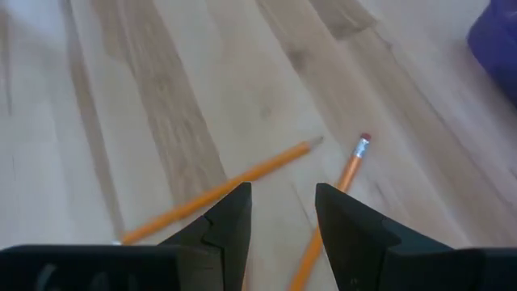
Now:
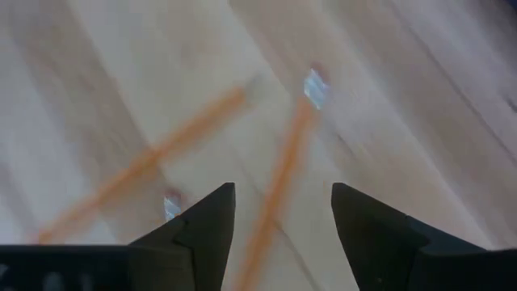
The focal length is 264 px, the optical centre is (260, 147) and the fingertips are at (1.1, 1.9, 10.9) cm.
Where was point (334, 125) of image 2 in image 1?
[374, 176]
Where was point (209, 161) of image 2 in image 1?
[273, 195]
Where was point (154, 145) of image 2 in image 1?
[231, 179]
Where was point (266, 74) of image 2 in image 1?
[324, 134]
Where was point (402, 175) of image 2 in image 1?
[425, 221]
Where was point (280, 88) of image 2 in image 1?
[335, 144]
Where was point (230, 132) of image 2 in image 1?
[293, 176]
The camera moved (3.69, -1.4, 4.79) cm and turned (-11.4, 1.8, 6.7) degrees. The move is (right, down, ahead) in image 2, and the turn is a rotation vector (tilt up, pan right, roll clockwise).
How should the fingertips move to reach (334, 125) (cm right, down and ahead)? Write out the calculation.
Match in image 1: (374, 176)
Lens distortion: small
Without the rotation = (374, 176) rotated by (11.4, -1.8, -6.7) degrees = (364, 110)
Parallax in x = 364 - 334 = 30 px
Pixels from centre = 364 - 260 = 104 px
Depth = (focal length * move right - pixels from centre * move ahead) / parallax = (264 * 3.69 - 104 * 4.79) / 30 = (974.16 - 498.16) / 30 = 476 / 30 = 15.9 cm
Right of the camera = (x - centre x) * depth / focal length = (334 - 260) * 15.9 / 264 = 4.5 cm
Down from the camera = (y - centre y) * depth / focal length = (125 - 147) * 15.9 / 264 = -1.3 cm
From the fingertips = (right, down, depth) - fingertips = (4.5, -1.3, 15.9) - (1.1, 1.9, 10.9) = (3.4, -3.2, 5.0) cm
Would the fingertips close on that exact spot? no
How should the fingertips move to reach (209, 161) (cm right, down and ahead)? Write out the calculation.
Match in image 1: (273, 195)
Lens distortion: small
Without the rotation = (273, 195) rotated by (11.4, -1.8, -6.7) degrees = (267, 141)
Parallax in x = 267 - 209 = 58 px
Pixels from centre = 267 - 260 = 7 px
Depth = (focal length * move right - pixels from centre * move ahead) / parallax = (264 * 3.69 - 7 * 4.79) / 58 = (974.16 - 33.53) / 58 = 940.63 / 58 = 16.2 cm
Right of the camera = (x - centre x) * depth / focal length = (209 - 260) * 16.2 / 264 = -3.1 cm
Down from the camera = (y - centre y) * depth / focal length = (161 - 147) * 16.2 / 264 = 0.9 cm
From the fingertips = (right, down, depth) - fingertips = (-3.1, 0.9, 16.2) - (1.1, 1.9, 10.9) = (-4.2, -1.0, 5.3) cm
Would the fingertips close on that exact spot? no
